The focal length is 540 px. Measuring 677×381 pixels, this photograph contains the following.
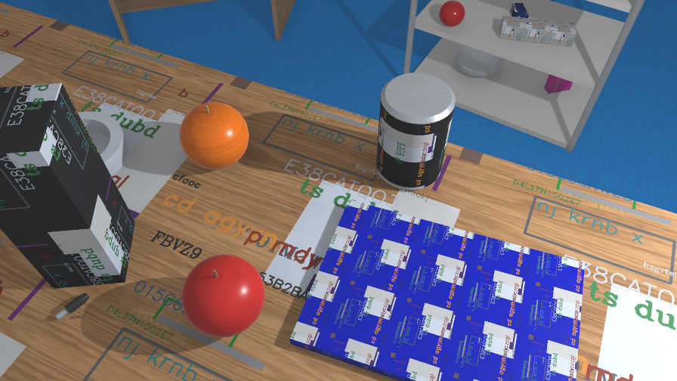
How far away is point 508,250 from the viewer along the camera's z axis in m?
0.539

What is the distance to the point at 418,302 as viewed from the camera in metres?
0.505

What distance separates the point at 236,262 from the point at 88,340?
0.160 meters

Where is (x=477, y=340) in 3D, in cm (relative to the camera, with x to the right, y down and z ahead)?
(12.4, 13.3, 48.1)

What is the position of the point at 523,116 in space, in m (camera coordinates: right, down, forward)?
(0.526, -0.212, 1.541)

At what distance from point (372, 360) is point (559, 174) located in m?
1.120

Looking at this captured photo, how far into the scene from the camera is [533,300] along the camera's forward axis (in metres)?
0.504

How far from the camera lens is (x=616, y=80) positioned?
165.6 centimetres

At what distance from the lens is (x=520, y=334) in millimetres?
484

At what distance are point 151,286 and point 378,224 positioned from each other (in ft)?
0.765

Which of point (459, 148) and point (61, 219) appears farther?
point (459, 148)

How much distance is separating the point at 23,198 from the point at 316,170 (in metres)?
0.298

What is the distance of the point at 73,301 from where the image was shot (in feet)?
1.673

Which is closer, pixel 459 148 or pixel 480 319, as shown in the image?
pixel 480 319

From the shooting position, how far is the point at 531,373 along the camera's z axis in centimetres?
46.2

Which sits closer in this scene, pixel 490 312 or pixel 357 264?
pixel 490 312

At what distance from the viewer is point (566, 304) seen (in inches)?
19.75
